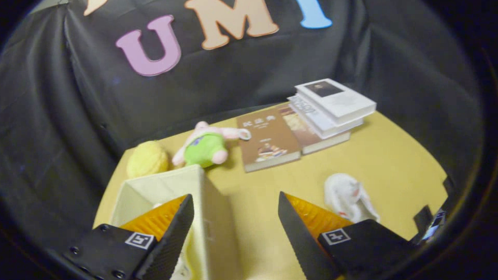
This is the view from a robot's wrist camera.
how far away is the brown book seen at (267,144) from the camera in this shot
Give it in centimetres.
51.5
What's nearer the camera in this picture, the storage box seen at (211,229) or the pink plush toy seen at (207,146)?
storage box
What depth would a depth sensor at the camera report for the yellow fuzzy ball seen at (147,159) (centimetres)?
49.0
